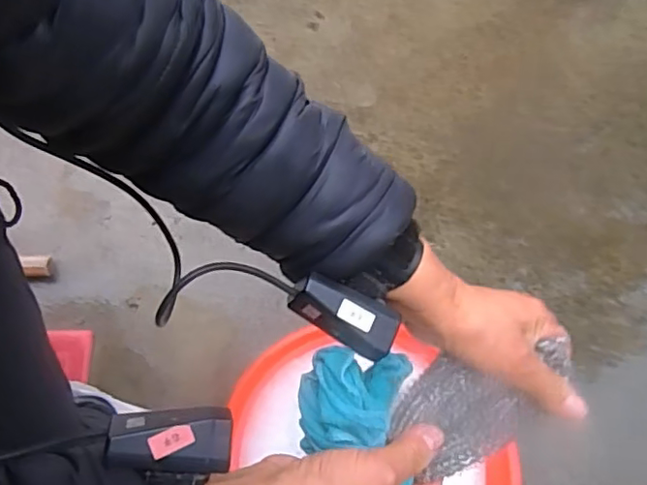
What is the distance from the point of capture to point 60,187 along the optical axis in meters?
0.91

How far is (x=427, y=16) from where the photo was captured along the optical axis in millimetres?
1141

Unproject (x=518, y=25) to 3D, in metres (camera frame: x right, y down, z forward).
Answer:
(0.366, -0.412, 1.143)

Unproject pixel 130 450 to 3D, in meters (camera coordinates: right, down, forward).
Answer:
(-0.105, 0.112, 0.306)

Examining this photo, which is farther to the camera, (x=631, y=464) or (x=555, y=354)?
(x=631, y=464)

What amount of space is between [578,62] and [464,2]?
241mm

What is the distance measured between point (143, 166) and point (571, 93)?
3.170ft

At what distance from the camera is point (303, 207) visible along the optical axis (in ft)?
1.15

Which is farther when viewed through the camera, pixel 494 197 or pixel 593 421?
pixel 494 197

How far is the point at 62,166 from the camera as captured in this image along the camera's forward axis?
91.3 centimetres

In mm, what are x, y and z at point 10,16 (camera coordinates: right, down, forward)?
(-119, -86, 210)

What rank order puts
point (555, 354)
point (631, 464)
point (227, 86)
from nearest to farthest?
point (227, 86) → point (555, 354) → point (631, 464)

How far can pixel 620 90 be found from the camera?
1.10m

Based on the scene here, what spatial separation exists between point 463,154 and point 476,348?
0.68 m

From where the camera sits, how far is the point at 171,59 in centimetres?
28.6

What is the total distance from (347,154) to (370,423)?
167 mm

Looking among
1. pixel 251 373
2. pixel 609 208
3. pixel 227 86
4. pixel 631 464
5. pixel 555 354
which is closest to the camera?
pixel 227 86

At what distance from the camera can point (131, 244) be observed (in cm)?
88.9

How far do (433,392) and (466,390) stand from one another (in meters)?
0.02

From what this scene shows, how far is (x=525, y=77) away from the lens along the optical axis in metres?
1.10

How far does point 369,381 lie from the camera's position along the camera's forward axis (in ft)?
1.27

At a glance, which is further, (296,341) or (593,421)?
(593,421)

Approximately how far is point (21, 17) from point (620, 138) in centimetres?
105.7
